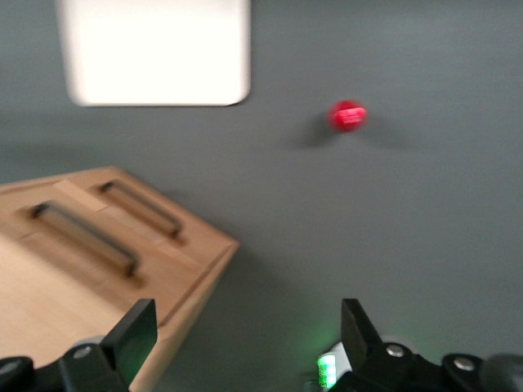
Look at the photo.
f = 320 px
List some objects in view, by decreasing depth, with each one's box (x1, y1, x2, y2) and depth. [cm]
- white rectangular tray: [56, 0, 250, 106], 64.5 cm
- red ball: [328, 100, 367, 132], 52.6 cm
- wooden drawer box: [0, 167, 239, 391], 42.0 cm

